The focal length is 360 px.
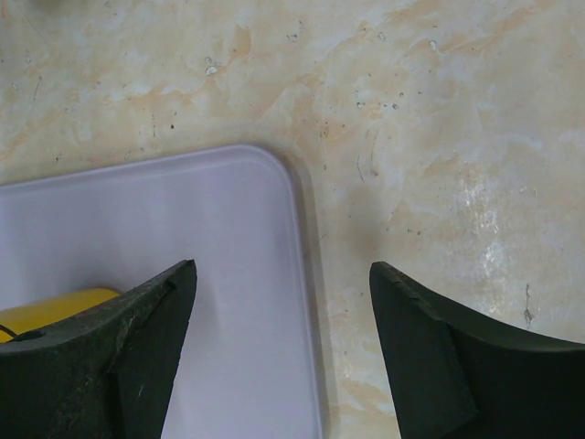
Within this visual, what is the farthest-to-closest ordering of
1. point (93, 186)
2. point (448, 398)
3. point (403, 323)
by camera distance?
point (93, 186)
point (403, 323)
point (448, 398)

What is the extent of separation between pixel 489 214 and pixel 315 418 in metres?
0.165

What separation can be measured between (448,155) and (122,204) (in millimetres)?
219

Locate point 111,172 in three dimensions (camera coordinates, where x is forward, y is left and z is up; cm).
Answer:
(25.6, 13.1, 3.6)

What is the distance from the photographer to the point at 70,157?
0.874ft

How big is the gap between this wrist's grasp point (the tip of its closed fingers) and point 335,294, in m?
0.085

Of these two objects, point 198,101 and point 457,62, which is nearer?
point 457,62

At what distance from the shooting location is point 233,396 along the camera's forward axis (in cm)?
24.4

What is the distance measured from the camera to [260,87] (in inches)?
8.99

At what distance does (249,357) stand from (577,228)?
208 mm

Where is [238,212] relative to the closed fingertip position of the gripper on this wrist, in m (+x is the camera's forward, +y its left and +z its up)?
(0.086, 0.032, 0.027)

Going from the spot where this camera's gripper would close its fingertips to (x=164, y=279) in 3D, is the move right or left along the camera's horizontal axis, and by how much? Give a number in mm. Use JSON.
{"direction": "left", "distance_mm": 39}

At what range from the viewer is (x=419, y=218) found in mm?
210

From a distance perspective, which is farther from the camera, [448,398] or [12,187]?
[12,187]

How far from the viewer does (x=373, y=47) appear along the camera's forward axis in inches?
8.28

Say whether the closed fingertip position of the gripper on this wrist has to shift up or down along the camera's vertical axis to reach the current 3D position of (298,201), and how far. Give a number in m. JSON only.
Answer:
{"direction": "up", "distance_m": 0.033}

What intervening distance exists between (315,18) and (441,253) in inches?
6.32

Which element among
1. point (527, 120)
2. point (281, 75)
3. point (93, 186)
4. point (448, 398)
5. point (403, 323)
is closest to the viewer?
point (448, 398)

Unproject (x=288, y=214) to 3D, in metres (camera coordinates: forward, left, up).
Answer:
(0.227, 0.003, 0.005)

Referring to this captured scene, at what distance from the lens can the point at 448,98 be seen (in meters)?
0.202

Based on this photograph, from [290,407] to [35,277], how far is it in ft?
0.723

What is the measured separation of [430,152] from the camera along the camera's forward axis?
0.206 m

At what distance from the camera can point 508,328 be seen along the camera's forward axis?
8.1cm

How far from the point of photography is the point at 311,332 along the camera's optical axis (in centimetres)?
22.6

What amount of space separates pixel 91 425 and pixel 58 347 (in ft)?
0.063

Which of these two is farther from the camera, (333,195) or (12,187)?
(12,187)

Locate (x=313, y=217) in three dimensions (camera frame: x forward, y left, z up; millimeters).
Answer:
(225, -14, 3)
